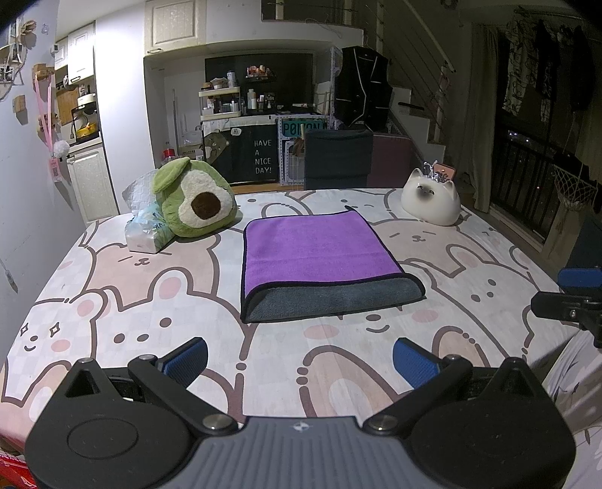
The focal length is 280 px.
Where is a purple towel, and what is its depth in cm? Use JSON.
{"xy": [304, 265], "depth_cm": 51.3}
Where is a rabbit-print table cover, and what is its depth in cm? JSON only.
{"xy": [111, 304], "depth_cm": 42.1}
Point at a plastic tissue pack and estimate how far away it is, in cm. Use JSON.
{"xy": [149, 233], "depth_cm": 52.8}
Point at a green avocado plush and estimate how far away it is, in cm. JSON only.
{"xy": [197, 202], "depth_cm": 56.8}
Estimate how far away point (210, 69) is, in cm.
186.4
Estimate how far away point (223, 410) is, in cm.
29.0
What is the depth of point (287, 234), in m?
0.601
